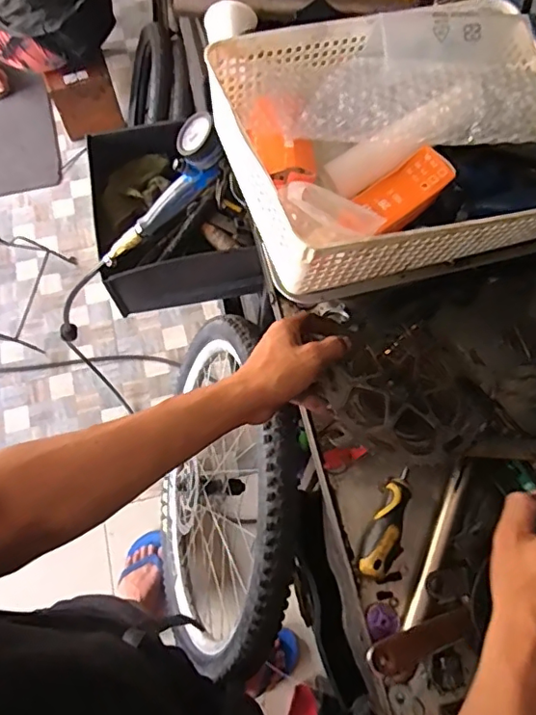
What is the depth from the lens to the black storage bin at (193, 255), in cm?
94.4
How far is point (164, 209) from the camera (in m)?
0.732
